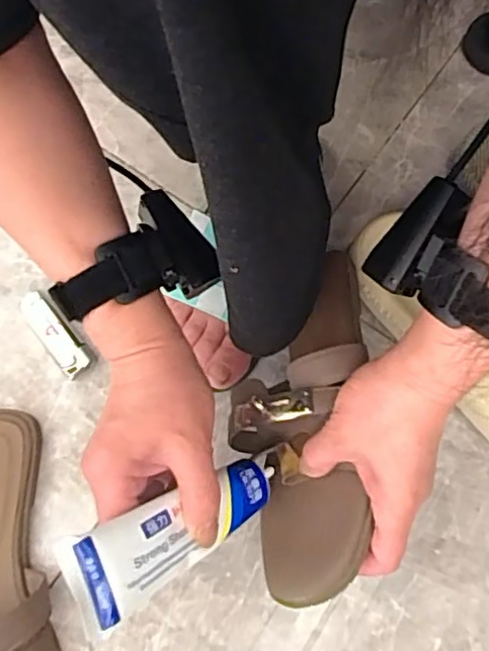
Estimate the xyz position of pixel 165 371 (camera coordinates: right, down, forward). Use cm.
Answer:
(-4.1, 2.1, 32.7)

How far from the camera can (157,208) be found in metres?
0.368

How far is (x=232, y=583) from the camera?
0.434 metres

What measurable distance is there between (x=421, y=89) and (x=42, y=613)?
52.4 centimetres

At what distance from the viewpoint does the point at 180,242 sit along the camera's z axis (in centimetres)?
36.4

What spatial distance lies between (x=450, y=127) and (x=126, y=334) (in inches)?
14.74

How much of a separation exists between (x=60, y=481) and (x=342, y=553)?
8.75 inches

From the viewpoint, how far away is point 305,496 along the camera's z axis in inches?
14.34

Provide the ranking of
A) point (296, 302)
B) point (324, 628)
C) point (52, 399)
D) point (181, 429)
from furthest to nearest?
point (52, 399) > point (324, 628) > point (296, 302) > point (181, 429)

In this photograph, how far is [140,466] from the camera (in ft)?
1.049

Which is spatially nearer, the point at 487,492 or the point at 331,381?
the point at 331,381

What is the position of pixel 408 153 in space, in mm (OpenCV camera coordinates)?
(151, -161, 515)

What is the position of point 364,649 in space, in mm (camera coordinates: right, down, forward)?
(80, 205, 419)

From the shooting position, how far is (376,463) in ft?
1.047

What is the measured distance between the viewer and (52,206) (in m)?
0.308

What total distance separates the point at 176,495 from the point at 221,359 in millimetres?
135

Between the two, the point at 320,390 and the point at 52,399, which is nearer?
the point at 320,390

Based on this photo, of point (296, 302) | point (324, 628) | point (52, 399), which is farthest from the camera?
point (52, 399)

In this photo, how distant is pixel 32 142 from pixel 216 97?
0.485ft

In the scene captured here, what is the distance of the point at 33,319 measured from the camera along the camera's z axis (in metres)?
0.480

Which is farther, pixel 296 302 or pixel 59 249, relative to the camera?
pixel 296 302

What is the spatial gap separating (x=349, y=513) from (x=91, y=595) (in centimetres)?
13.8

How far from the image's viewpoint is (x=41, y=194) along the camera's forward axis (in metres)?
0.304
